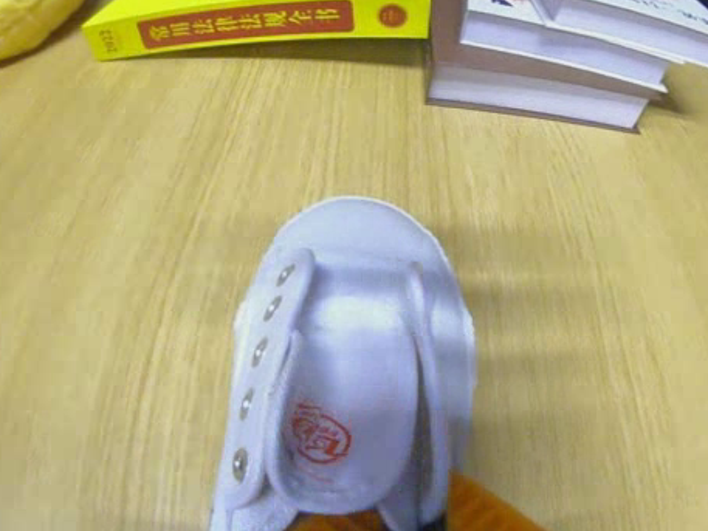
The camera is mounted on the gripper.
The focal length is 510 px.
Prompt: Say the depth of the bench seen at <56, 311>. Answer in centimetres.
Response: 20.2

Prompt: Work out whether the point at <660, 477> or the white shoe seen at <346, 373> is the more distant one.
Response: point at <660, 477>

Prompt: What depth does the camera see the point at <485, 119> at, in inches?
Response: 12.2

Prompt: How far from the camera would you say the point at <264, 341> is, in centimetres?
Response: 14.0

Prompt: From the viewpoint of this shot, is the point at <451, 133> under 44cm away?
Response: yes

